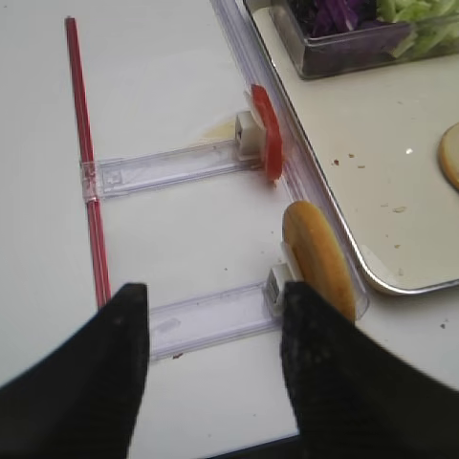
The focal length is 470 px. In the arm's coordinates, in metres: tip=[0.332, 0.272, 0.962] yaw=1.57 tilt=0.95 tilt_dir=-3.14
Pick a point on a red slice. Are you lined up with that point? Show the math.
Red slice: pixel (273, 155)
Spot straight below the gripper: (216, 431)
Error right in the picture ≈ 0.046 m
Error up in the picture ≈ 0.183 m
Picture right, in the arm's axes = (cos(yaw), sin(yaw)) = (cos(1.57), sin(1.57)) = (0.001, 1.000)
Picture up, in the arm's axes = (-sin(yaw), cos(yaw)) = (-1.000, 0.001)
Move = error right * picture right + error up * picture up = 0.046 * (0.001, 1.000) + 0.183 * (-1.000, 0.001) = (-0.183, 0.046) m
Goal = tip + move = (0.332, 0.272) + (-0.183, 0.046) = (0.149, 0.318) m
Distance to move = sqrt((-0.183)^2 + 0.046^2) = 0.189 m
Lined up (within 0.02 m)? 0.189 >= 0.02, so no
